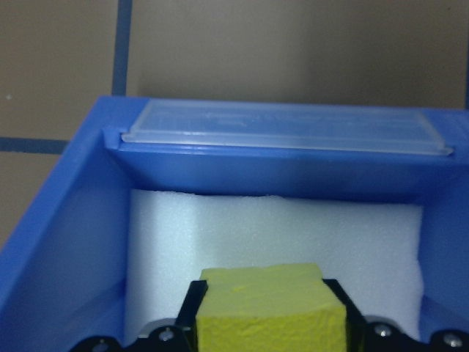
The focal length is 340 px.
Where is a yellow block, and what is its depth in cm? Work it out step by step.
Location: (297, 317)
Opposite edges: (200, 307), (344, 307)
Size in the image = 344 - 200 = 144 px
True size: about 5.2 cm
Distance from the camera = focal length * true size / size in the image = 340 * 5.2 / 144 = 12.3 cm
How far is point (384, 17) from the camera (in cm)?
22.9
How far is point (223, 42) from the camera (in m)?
0.23
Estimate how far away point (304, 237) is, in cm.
19.5
